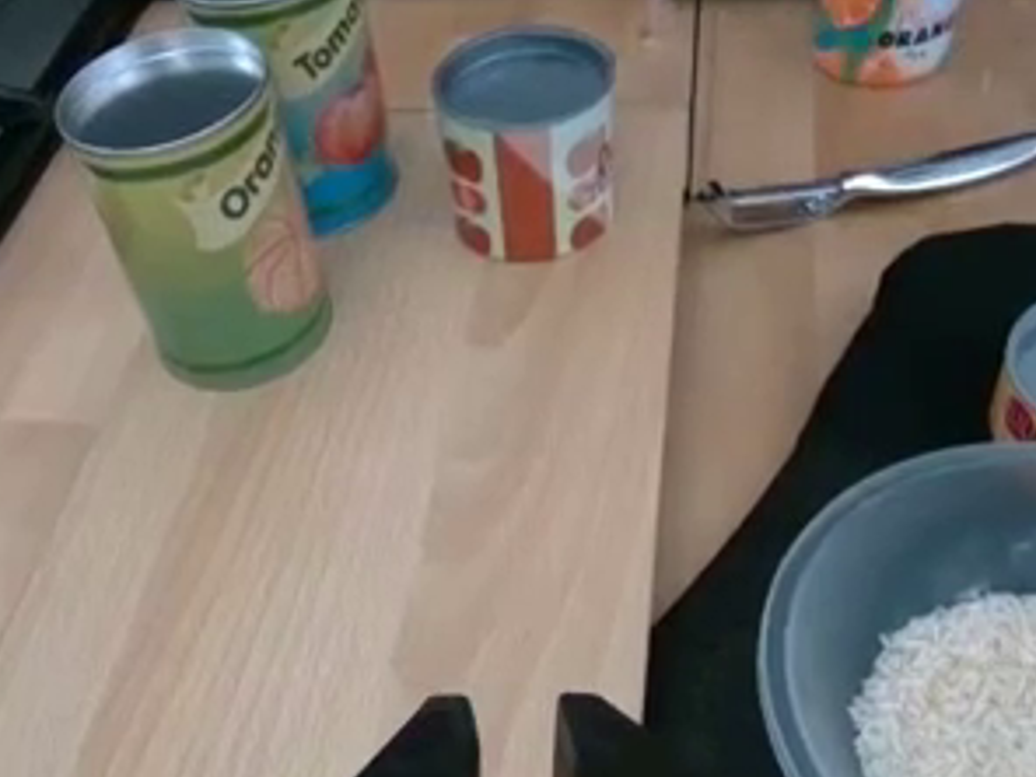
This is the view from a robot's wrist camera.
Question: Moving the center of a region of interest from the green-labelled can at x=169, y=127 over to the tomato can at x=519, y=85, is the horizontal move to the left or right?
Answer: right

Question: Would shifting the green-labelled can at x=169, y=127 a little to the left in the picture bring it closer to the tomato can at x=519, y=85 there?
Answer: no

